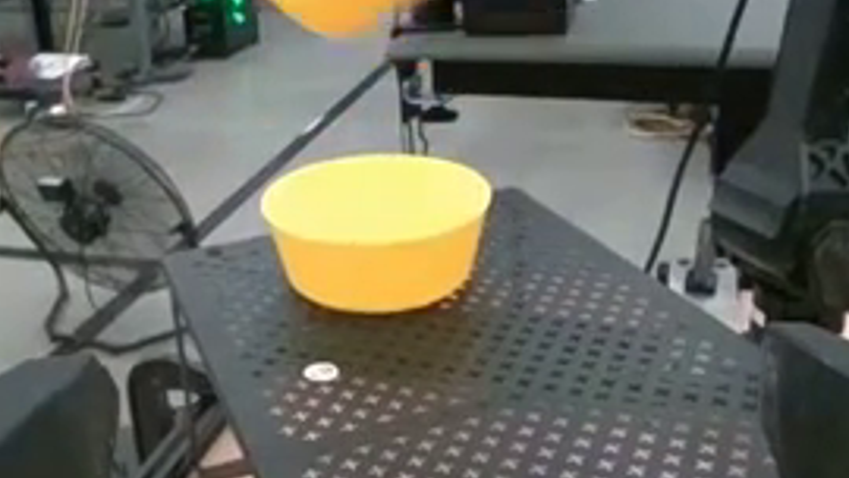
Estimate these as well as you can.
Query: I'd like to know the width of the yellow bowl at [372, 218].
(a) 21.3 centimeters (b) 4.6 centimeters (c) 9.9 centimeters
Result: (c) 9.9 centimeters
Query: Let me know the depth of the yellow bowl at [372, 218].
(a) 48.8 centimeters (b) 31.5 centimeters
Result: (a) 48.8 centimeters
